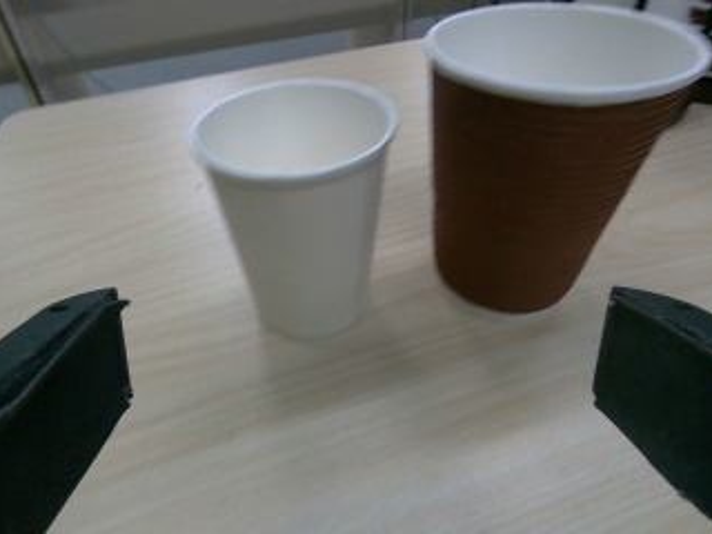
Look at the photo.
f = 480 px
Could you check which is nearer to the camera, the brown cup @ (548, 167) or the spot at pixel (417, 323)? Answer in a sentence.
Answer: Between the brown cup @ (548, 167) and the spot at pixel (417, 323), the lens is nearest to the brown cup @ (548, 167).
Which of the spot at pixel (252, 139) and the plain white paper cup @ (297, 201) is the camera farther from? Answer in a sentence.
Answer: Of the spot at pixel (252, 139) and the plain white paper cup @ (297, 201), the camera is farther from the spot at pixel (252, 139).
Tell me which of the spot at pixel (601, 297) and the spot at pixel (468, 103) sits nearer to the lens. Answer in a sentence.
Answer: Looking at the spot at pixel (601, 297) and the spot at pixel (468, 103), what sits nearer the lens is the spot at pixel (468, 103).
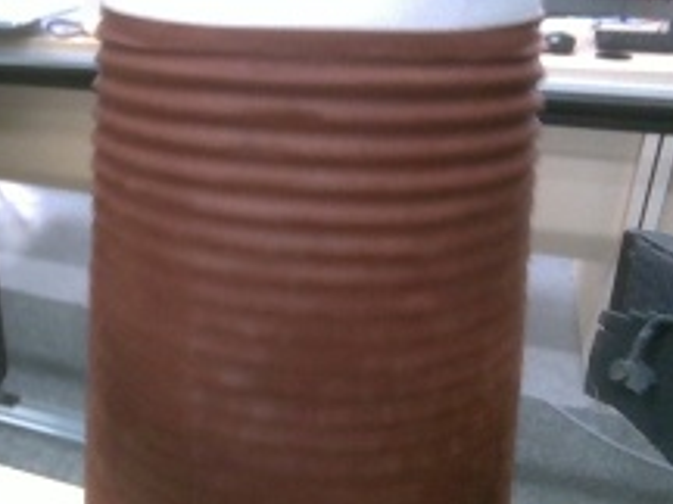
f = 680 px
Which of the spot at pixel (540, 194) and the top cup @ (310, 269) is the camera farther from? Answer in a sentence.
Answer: Of the spot at pixel (540, 194) and the top cup @ (310, 269), the camera is farther from the spot at pixel (540, 194).
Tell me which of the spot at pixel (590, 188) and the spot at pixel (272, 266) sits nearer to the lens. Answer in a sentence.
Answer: Looking at the spot at pixel (590, 188) and the spot at pixel (272, 266), what sits nearer the lens is the spot at pixel (272, 266).
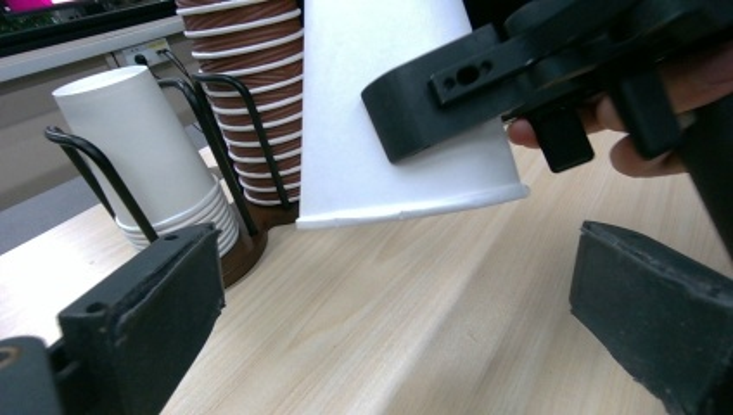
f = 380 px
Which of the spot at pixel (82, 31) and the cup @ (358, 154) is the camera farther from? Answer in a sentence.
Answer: Of the spot at pixel (82, 31) and the cup @ (358, 154), the camera is farther from the spot at pixel (82, 31).
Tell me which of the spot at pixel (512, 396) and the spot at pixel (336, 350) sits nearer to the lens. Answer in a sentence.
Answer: Looking at the spot at pixel (512, 396) and the spot at pixel (336, 350), what sits nearer the lens is the spot at pixel (512, 396).
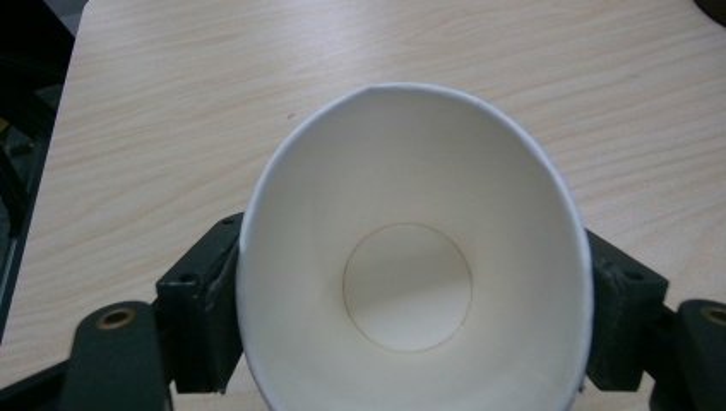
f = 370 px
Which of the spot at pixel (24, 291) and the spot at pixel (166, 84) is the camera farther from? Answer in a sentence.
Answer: Of the spot at pixel (24, 291) and the spot at pixel (166, 84), the camera is farther from the spot at pixel (166, 84).
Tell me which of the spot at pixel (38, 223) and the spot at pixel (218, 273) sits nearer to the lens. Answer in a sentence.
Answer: Looking at the spot at pixel (38, 223) and the spot at pixel (218, 273), what sits nearer the lens is the spot at pixel (218, 273).
